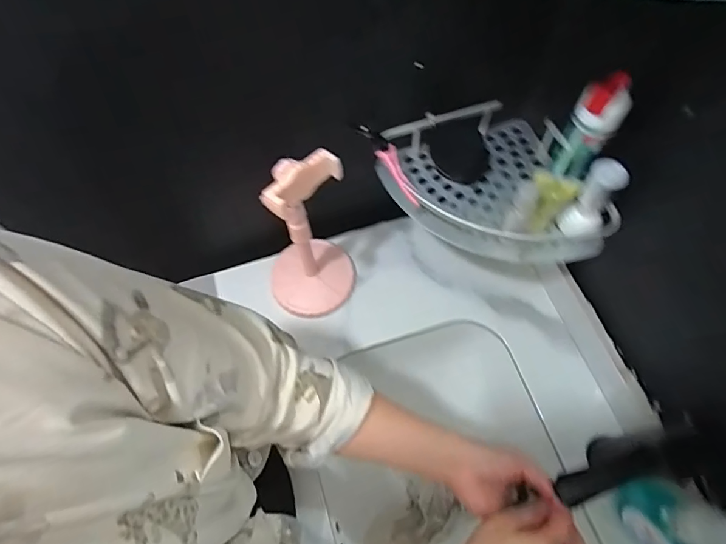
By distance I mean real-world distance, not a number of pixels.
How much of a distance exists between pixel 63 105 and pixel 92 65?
0.176ft

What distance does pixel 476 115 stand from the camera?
0.542 meters

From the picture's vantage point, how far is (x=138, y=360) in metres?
0.235

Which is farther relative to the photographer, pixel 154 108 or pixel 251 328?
pixel 154 108

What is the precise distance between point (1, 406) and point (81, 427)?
3.5 centimetres

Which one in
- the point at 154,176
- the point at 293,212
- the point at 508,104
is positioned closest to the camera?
the point at 293,212

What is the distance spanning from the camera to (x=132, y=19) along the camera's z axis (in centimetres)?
33.0

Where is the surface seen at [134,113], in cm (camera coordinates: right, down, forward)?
(-22.1, -15.4, 41.5)

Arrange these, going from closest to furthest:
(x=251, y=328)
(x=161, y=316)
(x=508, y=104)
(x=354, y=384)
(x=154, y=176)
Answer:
(x=161, y=316) < (x=251, y=328) < (x=354, y=384) < (x=508, y=104) < (x=154, y=176)

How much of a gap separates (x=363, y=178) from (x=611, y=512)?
0.524 m

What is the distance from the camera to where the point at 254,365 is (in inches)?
13.16

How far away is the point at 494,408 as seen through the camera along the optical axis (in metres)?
0.731

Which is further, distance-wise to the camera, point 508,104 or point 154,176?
point 154,176

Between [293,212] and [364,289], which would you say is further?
[364,289]

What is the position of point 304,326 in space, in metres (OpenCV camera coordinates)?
(-0.082, 0.077, 0.617)

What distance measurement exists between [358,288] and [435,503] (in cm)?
32.6

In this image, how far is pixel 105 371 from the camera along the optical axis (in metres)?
0.219

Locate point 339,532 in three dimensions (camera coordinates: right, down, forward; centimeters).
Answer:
(-2.9, 32.1, 54.6)

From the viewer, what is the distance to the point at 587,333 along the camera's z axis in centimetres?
56.6

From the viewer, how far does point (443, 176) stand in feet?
1.791

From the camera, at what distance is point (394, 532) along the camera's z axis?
1.984ft

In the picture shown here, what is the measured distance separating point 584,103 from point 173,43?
1.194 feet

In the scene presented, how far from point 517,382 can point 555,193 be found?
0.380 metres
